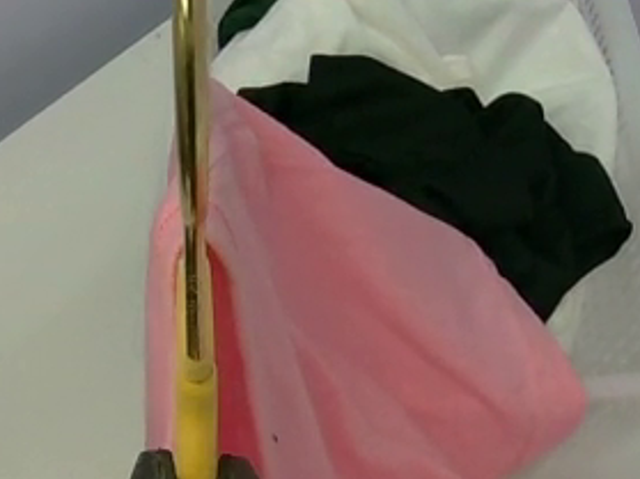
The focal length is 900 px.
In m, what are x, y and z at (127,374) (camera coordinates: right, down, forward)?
(-0.118, 0.082, 0.535)

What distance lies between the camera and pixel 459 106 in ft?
1.546

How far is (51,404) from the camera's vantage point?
1.718 feet

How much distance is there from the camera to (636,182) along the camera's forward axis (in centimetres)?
49.5

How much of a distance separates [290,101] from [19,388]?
238 mm

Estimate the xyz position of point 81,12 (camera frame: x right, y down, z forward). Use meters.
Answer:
(-0.195, -0.183, 0.741)

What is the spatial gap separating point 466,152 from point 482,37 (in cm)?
12.2

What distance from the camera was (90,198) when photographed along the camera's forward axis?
63.3cm

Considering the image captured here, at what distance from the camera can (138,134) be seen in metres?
0.673

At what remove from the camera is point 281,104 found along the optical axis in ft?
1.584

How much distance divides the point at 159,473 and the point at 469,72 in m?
0.455

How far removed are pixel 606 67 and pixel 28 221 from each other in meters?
0.381

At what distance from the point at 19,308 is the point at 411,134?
0.927ft

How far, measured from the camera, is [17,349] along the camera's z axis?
0.551 m

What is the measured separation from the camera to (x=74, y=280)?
0.585 m

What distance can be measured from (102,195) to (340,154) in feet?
0.787

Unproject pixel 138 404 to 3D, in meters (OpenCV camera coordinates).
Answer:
(-0.108, 0.098, 0.520)

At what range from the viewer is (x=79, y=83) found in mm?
774
